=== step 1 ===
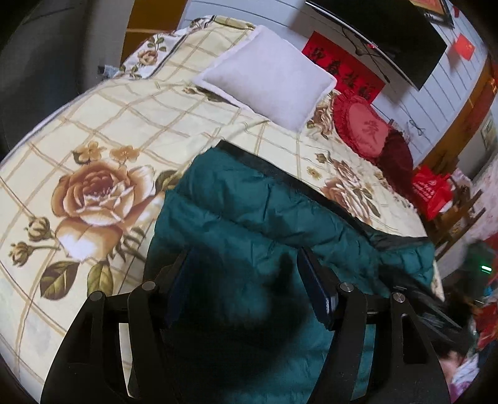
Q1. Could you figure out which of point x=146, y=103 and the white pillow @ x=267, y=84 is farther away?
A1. The white pillow @ x=267, y=84 is the more distant one.

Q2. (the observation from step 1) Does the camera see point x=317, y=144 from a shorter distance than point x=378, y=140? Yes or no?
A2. Yes.

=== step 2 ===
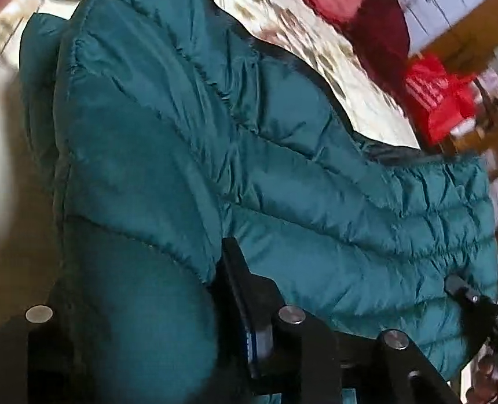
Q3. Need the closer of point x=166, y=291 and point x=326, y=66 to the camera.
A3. Point x=166, y=291, it seems.

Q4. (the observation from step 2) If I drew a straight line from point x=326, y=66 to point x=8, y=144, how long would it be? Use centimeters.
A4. Roughly 61.7 cm.

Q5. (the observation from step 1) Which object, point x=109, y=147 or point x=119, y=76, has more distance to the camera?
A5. Point x=119, y=76, it's more distant.

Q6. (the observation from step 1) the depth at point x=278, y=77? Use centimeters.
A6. Roughly 51.6 cm from the viewpoint.

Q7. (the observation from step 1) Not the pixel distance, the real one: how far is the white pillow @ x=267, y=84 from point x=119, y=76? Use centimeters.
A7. Straight line: 52.6 cm.

